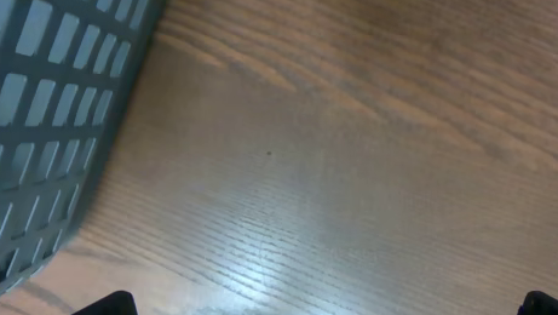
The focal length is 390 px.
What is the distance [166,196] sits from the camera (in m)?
0.344

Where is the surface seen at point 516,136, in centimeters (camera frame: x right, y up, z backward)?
(19.2, 1.8, -29.8)

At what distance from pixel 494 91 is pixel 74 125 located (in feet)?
1.002

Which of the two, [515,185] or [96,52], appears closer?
[96,52]

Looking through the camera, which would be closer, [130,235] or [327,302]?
[327,302]

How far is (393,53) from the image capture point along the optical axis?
311 mm

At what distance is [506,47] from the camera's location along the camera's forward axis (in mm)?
298

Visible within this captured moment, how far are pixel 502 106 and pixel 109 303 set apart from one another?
311mm

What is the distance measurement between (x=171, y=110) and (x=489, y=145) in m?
0.263

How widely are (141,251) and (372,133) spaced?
221mm

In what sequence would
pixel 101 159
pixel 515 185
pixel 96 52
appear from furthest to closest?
pixel 101 159 > pixel 515 185 > pixel 96 52

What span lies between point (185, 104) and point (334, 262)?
7.11 inches

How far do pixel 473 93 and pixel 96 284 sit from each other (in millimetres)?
359

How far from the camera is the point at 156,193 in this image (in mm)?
346

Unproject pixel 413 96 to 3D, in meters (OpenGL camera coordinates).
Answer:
(0.109, 0.050, -0.310)

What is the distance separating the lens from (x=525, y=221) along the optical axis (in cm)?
29.9

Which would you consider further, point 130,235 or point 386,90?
point 130,235

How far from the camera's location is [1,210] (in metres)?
0.226

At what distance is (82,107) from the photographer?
10.50 inches

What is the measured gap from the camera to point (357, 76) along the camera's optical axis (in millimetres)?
316

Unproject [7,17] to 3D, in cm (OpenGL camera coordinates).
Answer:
(-11.0, 5.7, -17.7)

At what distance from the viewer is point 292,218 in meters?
0.329

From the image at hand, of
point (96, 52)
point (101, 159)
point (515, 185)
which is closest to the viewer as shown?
point (96, 52)
